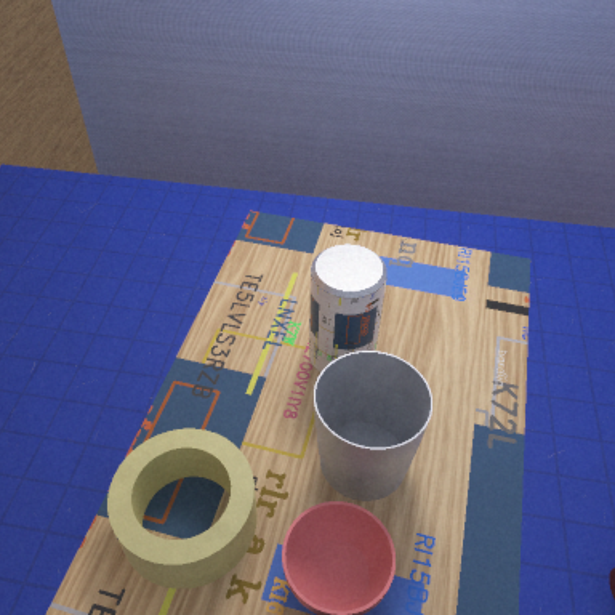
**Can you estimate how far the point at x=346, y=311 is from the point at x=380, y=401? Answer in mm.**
about 85 mm

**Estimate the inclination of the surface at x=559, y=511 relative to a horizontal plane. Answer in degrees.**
about 0 degrees

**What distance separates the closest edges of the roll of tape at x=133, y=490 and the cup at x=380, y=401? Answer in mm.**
about 58 mm

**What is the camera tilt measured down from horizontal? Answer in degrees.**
about 47 degrees

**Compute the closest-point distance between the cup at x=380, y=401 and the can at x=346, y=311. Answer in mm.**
about 40 mm

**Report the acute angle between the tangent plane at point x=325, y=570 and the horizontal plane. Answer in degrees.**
about 0 degrees

